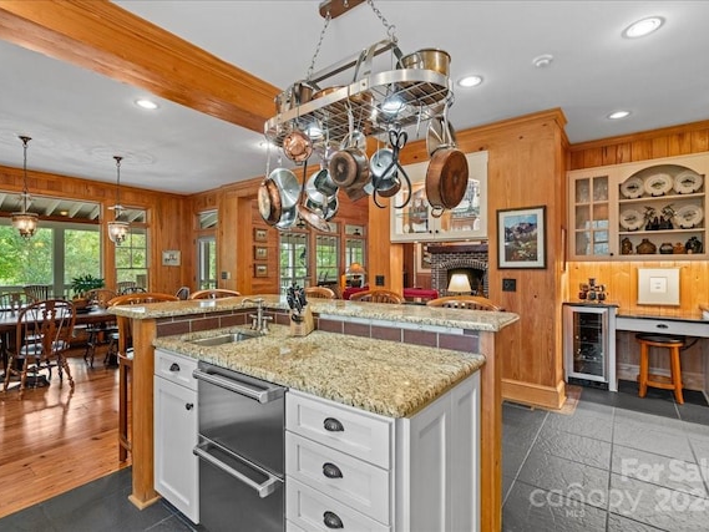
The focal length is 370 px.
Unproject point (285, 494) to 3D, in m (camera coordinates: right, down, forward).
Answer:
(-0.25, 0.82, 1.32)

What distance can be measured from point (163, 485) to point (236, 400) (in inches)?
34.4

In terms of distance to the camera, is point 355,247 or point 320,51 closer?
point 320,51

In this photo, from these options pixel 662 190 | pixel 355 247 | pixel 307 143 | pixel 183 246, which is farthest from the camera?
pixel 355 247

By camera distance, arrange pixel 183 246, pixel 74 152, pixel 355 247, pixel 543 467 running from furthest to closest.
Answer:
pixel 355 247, pixel 183 246, pixel 74 152, pixel 543 467

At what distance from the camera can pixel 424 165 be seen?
13.2 feet

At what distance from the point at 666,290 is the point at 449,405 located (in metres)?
3.90

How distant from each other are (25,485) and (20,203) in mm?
5181

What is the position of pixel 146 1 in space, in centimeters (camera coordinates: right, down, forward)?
(-108, -137, 192)

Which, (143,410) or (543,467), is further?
(543,467)

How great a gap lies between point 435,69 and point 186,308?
183 centimetres

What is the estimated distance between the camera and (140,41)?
6.89ft

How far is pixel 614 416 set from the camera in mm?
3146

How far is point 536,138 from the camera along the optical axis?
3455 mm

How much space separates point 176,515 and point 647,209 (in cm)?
488

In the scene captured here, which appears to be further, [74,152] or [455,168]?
[74,152]

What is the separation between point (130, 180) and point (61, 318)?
3.00 meters

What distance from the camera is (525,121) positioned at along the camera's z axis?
3.49m

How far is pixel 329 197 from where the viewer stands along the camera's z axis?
257 cm

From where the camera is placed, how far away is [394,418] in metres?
1.07

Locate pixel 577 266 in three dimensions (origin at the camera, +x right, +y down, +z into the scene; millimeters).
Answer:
(2633, 1, 4410)

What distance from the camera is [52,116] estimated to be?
3482mm

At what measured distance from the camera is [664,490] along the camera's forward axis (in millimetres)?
2142
